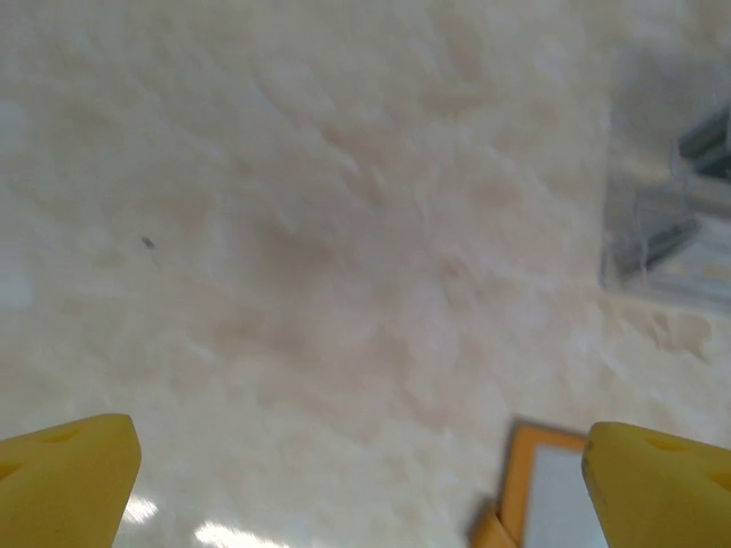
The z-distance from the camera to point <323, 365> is 226 millimeters.
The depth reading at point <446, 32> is 261 millimeters.
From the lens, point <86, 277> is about 212 millimeters away.
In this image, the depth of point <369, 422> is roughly 226 millimeters.
